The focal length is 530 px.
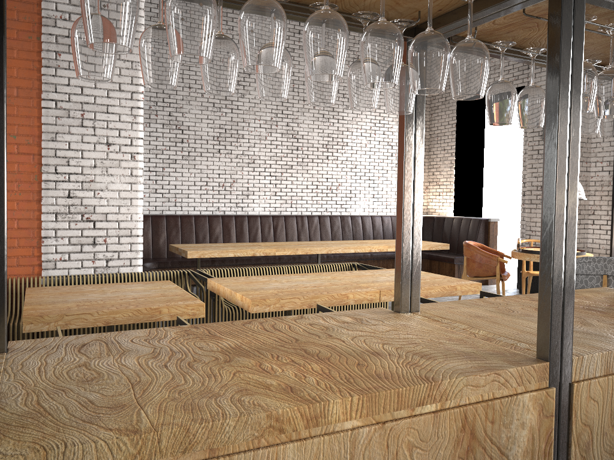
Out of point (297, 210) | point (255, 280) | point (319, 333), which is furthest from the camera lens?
point (297, 210)

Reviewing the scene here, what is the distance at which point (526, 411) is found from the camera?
3.99 ft

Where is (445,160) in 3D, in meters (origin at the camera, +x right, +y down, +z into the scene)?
(2.72, -1.16, 10.42)

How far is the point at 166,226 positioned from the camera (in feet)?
26.4

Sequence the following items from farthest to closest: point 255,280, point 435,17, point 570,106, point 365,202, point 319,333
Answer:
point 365,202
point 255,280
point 435,17
point 319,333
point 570,106

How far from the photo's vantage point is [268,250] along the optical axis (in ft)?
22.8

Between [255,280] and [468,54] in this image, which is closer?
[468,54]

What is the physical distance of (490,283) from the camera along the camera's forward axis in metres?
9.12

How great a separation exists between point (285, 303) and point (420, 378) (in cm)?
246

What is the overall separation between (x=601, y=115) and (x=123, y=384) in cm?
149

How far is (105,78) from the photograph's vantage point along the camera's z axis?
125cm

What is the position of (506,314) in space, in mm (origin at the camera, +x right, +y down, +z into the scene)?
(668, 320, 1777)

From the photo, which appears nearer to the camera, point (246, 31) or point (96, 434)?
point (96, 434)

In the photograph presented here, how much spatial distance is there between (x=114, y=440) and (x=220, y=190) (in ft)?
27.0

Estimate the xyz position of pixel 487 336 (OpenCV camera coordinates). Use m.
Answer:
(0.50, 0.33, 1.49)

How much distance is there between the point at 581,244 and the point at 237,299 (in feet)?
19.6

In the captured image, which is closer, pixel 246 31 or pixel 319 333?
pixel 246 31

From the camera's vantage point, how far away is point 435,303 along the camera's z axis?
6.40ft

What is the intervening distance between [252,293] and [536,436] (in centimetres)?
259

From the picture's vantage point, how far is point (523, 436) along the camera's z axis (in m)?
1.21

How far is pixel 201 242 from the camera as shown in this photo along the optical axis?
823 centimetres

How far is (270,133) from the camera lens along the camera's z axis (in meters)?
9.27

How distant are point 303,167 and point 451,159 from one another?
2954 mm
